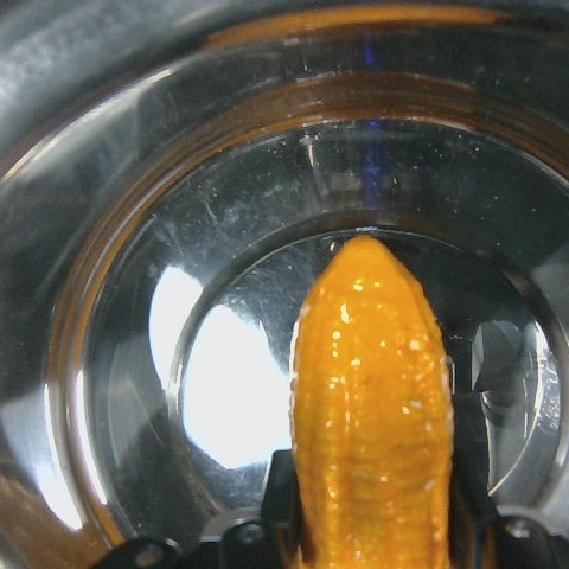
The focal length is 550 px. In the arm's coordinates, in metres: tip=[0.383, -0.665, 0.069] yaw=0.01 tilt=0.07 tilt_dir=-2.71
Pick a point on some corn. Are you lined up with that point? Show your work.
Corn: pixel (373, 391)
Where the gripper would land: (369, 486)
Offset right in the image ≈ 0.001 m
Offset up in the image ≈ 0.037 m
Image right, in the arm's axes = (cos(yaw), sin(yaw)) = (cos(0.01), sin(0.01)) = (1.000, 0.010)
Image up, in the arm's axes = (-sin(yaw), cos(yaw)) = (-0.010, 1.000)
Move = offset right × image right + offset up × image up = 0.001 × (1.000, 0.010) + 0.037 × (-0.010, 1.000) = (0.001, 0.037) m
Goal = tip + move = (0.383, -0.665) + (0.001, 0.037) = (0.384, -0.628) m
Distance to move = √(0.001² + 0.037²) = 0.037 m
Lined up (within 0.02 m)? 0.037 ≥ 0.02, so no
